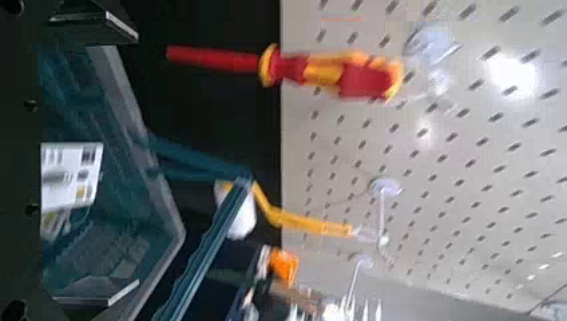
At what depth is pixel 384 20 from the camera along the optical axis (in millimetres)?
249

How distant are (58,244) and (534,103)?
53.8cm

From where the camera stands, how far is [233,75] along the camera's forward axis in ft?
1.131

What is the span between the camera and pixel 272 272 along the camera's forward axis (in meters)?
1.677

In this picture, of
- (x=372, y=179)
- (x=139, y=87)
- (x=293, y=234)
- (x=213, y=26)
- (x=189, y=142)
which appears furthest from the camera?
(x=293, y=234)

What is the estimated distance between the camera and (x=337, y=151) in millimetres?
353

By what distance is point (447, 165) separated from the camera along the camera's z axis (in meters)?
0.320

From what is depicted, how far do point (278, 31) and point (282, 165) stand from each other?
16.9 cm

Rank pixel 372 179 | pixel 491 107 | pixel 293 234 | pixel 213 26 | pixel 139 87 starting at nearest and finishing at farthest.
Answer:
pixel 491 107, pixel 213 26, pixel 372 179, pixel 139 87, pixel 293 234

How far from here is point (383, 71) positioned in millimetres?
193

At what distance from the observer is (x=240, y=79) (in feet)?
1.135

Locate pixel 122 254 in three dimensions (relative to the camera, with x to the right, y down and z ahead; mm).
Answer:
(-207, 116, 366)

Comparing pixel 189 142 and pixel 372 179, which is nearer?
pixel 372 179

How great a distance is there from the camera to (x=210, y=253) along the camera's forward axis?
0.697 feet

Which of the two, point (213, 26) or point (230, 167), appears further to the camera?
point (213, 26)

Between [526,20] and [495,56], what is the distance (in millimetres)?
30

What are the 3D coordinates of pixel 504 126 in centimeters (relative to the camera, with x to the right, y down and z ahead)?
(21.0, -3.6, 27.5)

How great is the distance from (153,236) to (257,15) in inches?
11.85

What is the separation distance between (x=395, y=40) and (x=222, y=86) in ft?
0.666

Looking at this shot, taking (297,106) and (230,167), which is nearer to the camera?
(230,167)

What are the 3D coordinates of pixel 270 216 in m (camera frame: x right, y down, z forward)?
(-0.017, 0.059, 0.329)

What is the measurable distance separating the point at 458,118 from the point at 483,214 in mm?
143

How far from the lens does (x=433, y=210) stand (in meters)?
0.368
